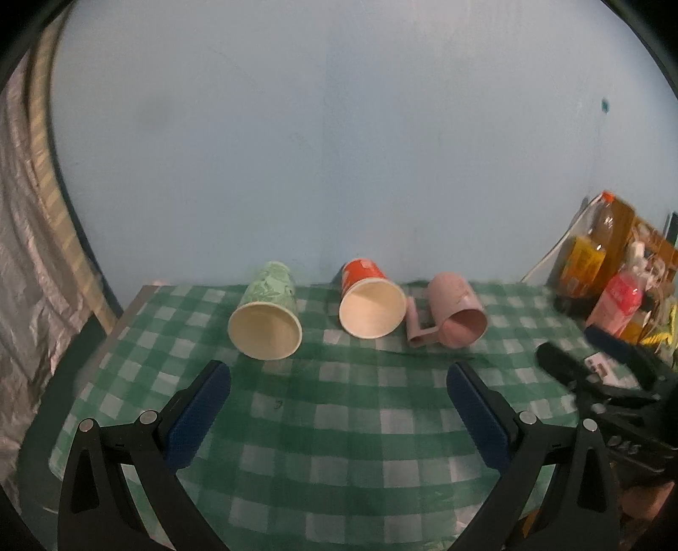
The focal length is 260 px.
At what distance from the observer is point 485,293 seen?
44.2cm

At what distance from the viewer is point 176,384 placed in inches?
10.27

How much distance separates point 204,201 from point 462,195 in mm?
402

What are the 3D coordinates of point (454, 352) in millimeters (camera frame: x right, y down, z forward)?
(165, 93, 330)

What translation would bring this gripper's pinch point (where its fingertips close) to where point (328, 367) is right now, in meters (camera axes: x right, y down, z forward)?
(-0.010, 0.065, 0.176)

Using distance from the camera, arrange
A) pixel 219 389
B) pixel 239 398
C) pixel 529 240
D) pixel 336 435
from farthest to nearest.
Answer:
pixel 529 240, pixel 239 398, pixel 336 435, pixel 219 389

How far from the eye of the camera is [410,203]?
37.2cm

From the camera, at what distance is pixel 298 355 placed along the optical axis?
32.0 cm

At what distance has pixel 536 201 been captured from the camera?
362 millimetres

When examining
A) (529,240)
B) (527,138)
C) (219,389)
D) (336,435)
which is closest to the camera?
(219,389)

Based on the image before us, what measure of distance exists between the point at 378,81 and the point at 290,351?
14.48 inches

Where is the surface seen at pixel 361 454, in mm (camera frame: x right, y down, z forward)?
(24, 167, 217)

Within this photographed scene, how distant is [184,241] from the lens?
1.256ft

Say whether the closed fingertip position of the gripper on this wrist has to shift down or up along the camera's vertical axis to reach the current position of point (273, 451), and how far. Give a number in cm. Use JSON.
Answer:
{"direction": "down", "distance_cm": 12.8}

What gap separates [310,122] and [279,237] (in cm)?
18.0

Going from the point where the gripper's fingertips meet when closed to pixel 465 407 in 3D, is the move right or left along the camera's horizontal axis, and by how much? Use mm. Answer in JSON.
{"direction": "right", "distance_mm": 49}

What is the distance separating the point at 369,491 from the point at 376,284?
0.803ft

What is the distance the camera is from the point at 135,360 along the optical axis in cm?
27.6

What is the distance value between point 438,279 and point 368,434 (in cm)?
24.1

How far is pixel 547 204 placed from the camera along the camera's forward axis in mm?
364

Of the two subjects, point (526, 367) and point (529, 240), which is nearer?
point (526, 367)

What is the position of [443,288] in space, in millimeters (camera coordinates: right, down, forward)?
(151, 4, 349)

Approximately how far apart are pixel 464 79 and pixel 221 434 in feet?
1.777

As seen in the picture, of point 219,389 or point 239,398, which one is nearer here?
point 219,389

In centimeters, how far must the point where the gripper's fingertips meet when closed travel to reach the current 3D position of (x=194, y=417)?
7.7

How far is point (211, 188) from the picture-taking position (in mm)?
336
